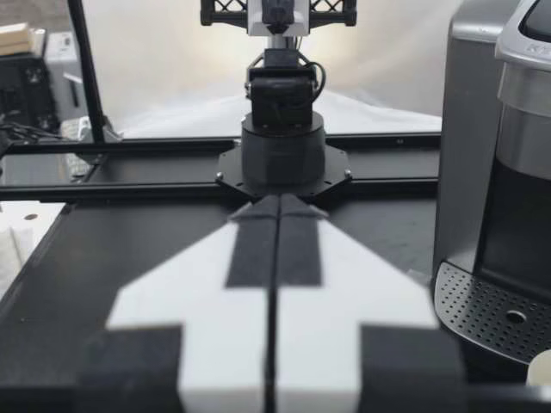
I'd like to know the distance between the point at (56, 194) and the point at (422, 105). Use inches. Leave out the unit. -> 27.3
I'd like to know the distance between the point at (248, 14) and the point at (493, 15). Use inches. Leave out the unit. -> 10.9
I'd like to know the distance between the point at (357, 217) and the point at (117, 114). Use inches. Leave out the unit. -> 21.7
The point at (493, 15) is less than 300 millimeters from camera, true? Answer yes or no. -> no
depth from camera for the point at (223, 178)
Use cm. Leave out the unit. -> 80.8
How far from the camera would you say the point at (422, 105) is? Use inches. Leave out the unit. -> 42.3
